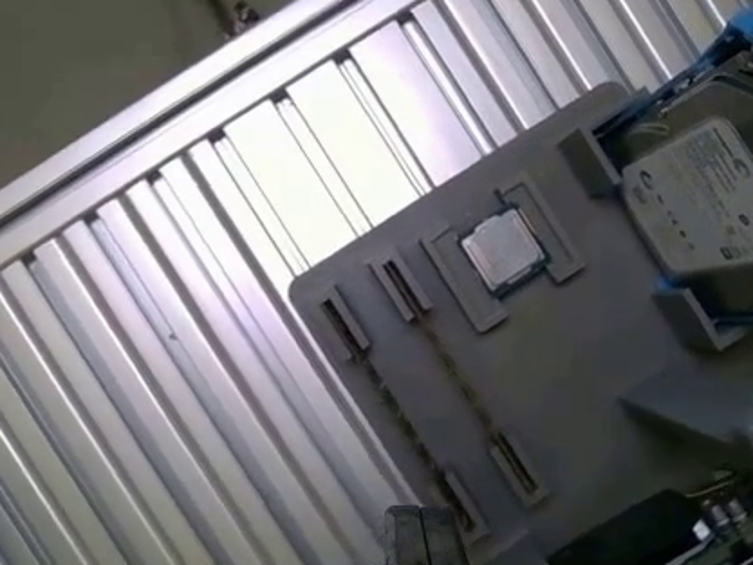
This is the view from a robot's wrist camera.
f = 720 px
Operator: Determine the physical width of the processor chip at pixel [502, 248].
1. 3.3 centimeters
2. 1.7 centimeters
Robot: 1
